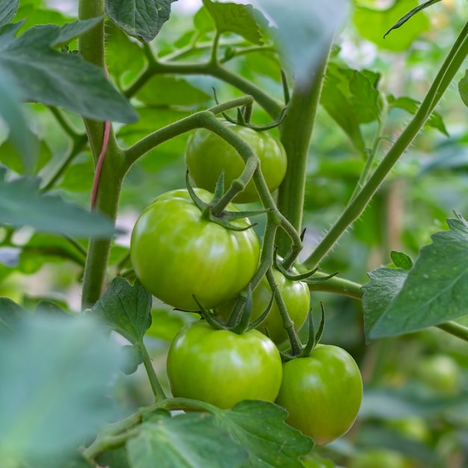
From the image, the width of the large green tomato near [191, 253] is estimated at 7.2 cm.
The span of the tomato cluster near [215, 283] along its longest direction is 18.6 cm.
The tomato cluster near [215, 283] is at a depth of 55.7 cm.
